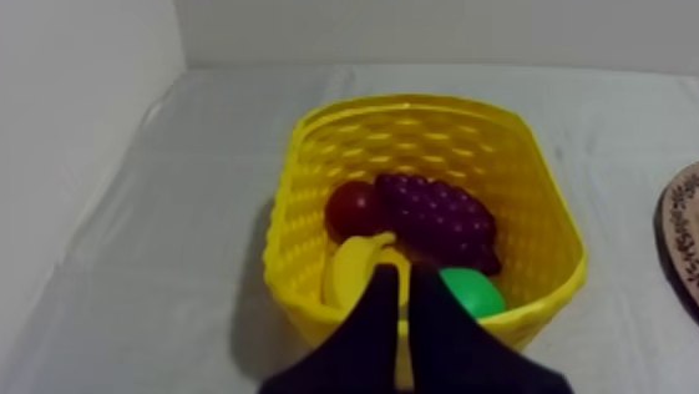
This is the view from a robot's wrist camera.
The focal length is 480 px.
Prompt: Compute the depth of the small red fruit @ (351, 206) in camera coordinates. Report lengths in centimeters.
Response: 39.2

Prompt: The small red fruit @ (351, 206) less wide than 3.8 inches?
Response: Yes.

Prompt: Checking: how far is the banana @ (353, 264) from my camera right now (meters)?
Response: 0.353

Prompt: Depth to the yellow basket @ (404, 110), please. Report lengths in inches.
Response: 16.0

